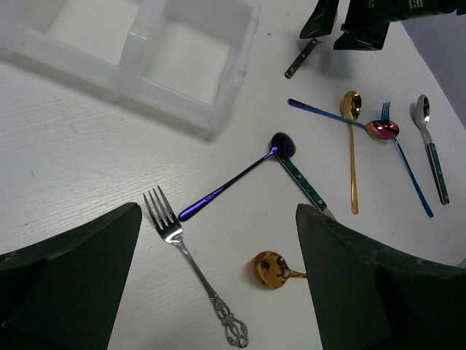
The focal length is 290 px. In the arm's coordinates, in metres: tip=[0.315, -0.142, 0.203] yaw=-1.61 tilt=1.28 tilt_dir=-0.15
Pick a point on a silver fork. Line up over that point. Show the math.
Silver fork: pixel (169, 227)
Where the gripper would land: (159, 252)
Offset right in the picture ≈ 0.008 m
Offset up in the picture ≈ 0.026 m
Picture right, in the arm's axes = (cos(yaw), sin(yaw)) = (cos(-1.61), sin(-1.61)) = (-0.039, -0.999)
Picture up, in the arm's axes = (-sin(yaw), cos(yaw)) = (0.999, -0.039)
Move = offset right · picture right + offset up · picture up = 0.008 · (-0.039, -0.999) + 0.026 · (0.999, -0.039) = (0.026, -0.009) m
New position = tip + move = (0.315, -0.142) + (0.026, -0.009) = (0.341, -0.151) m
Length of the move = √(0.026² + (-0.009)²) = 0.028 m
Lined up already (within 0.02 m)? 0.028 ≥ 0.02, so no
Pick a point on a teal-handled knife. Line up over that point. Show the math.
Teal-handled knife: pixel (316, 200)
Where the gripper would land: (159, 252)
Offset right in the picture ≈ 0.207 m
Offset up in the picture ≈ 0.080 m
Picture right, in the arm's axes = (cos(yaw), sin(yaw)) = (cos(-1.61), sin(-1.61)) = (-0.039, -0.999)
Picture up, in the arm's axes = (-sin(yaw), cos(yaw)) = (0.999, -0.039)
Move = offset right · picture right + offset up · picture up = 0.207 · (-0.039, -0.999) + 0.080 · (0.999, -0.039) = (0.072, -0.210) m
New position = tip + move = (0.315, -0.142) + (0.072, -0.210) = (0.387, -0.352) m
Length of the move = √(0.072² + (-0.210)²) = 0.222 m
Lined up already (within 0.02 m)? 0.222 ≥ 0.02, so no
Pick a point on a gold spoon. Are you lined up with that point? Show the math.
Gold spoon: pixel (271, 270)
Where the gripper would land: (159, 252)
Offset right in the picture ≈ 0.125 m
Offset up in the picture ≈ -0.017 m
Picture right, in the arm's axes = (cos(yaw), sin(yaw)) = (cos(-1.61), sin(-1.61)) = (-0.039, -0.999)
Picture up, in the arm's axes = (-sin(yaw), cos(yaw)) = (0.999, -0.039)
Move = offset right · picture right + offset up · picture up = 0.125 · (-0.039, -0.999) + (-0.017) · (0.999, -0.039) = (-0.022, -0.124) m
New position = tip + move = (0.315, -0.142) + (-0.022, -0.124) = (0.293, -0.266) m
Length of the move = √((-0.022)² + (-0.124)²) = 0.126 m
Lined up (within 0.02 m)? 0.126 ≥ 0.02, so no
